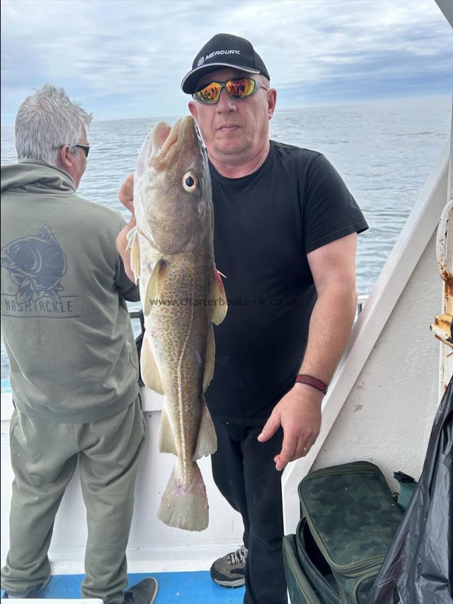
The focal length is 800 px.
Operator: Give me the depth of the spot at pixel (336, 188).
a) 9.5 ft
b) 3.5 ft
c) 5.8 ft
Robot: c
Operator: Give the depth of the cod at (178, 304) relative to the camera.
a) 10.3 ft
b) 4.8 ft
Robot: b
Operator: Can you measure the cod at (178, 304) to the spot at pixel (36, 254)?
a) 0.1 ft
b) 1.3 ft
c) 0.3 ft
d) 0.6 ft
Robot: b
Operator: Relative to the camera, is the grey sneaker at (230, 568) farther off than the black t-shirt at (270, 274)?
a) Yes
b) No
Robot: a
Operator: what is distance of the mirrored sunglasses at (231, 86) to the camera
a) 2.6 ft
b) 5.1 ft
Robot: b
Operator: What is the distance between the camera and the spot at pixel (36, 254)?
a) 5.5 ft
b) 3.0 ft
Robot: a
